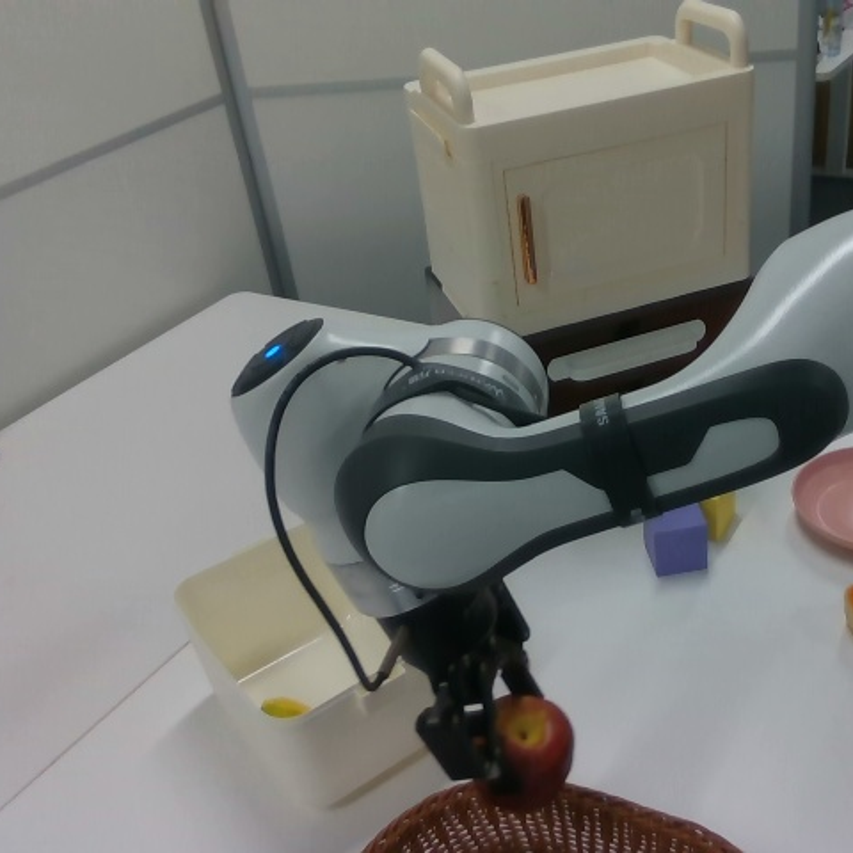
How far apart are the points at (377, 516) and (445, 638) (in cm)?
19.2
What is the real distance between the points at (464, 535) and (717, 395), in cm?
13.9
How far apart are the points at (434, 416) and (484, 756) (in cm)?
28.2
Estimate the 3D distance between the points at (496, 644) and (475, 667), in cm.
2.8
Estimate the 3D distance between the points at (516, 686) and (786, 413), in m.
0.386
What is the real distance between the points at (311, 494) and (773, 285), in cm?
28.7
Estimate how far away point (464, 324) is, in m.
0.627
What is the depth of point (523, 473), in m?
0.521
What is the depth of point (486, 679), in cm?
72.6
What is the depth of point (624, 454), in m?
0.517
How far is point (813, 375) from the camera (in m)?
0.509
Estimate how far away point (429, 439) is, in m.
0.523
